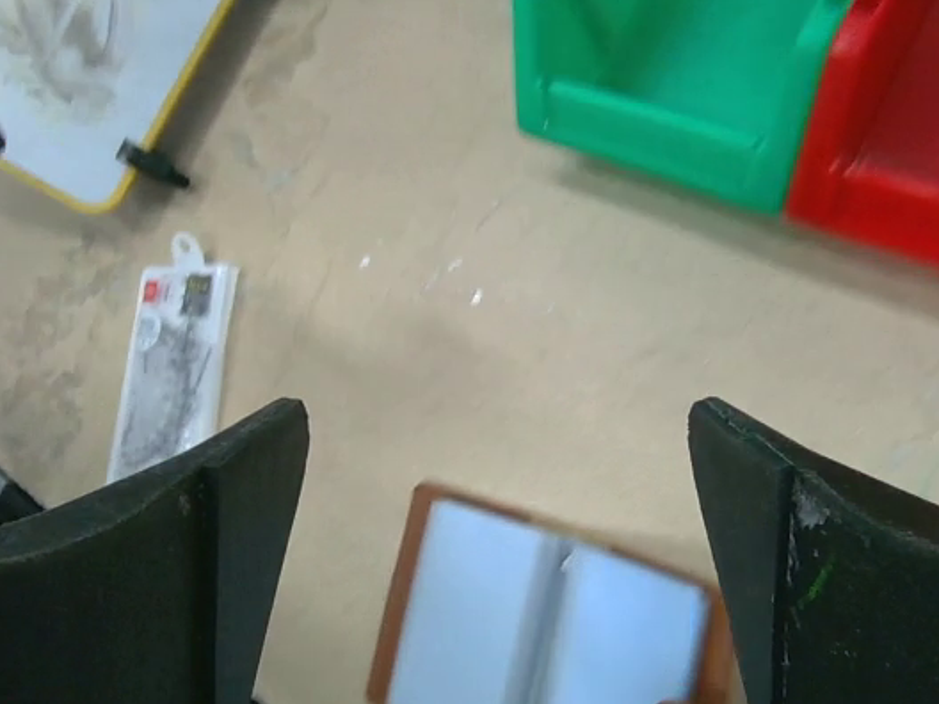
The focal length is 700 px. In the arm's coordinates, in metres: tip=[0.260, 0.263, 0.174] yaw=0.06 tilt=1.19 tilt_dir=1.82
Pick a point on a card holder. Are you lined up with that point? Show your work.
Card holder: pixel (523, 628)
Where the gripper would land if lowered straight down: (664, 465)
Error right in the image ≈ -0.060 m
Error up in the image ≈ -0.065 m
Image right, in the arm's axes = (cos(yaw), sin(yaw)) = (cos(0.06), sin(0.06)) = (0.998, 0.060)
Image up, in the arm's axes = (-sin(yaw), cos(yaw)) = (-0.060, 0.998)
Move = error right · image right + error up · image up = -0.060 · (0.998, 0.060) + (-0.065) · (-0.060, 0.998) = (-0.056, -0.068) m
Target = tip + move = (0.260, 0.263) + (-0.056, -0.068) = (0.204, 0.195) m
Length of the move = √((-0.056)² + (-0.068)²) = 0.088 m
Lined up (within 0.02 m)? 0.088 ≥ 0.02, so no
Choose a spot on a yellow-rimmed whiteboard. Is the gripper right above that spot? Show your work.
Yellow-rimmed whiteboard: pixel (73, 15)
Where the gripper would land if lowered straight down: (664, 465)
Error right in the image ≈ -0.310 m
Error up in the image ≈ 0.268 m
Image right, in the arm's axes = (cos(yaw), sin(yaw)) = (cos(0.06), sin(0.06)) = (0.998, 0.060)
Image up, in the arm's axes = (-sin(yaw), cos(yaw)) = (-0.060, 0.998)
Move = error right · image right + error up · image up = -0.310 · (0.998, 0.060) + 0.268 · (-0.060, 0.998) = (-0.325, 0.249) m
Target = tip + move = (0.260, 0.263) + (-0.325, 0.249) = (-0.065, 0.512) m
Length of the move = √((-0.325)² + 0.249²) = 0.409 m
Lined up (within 0.02 m)? 0.409 ≥ 0.02, so no
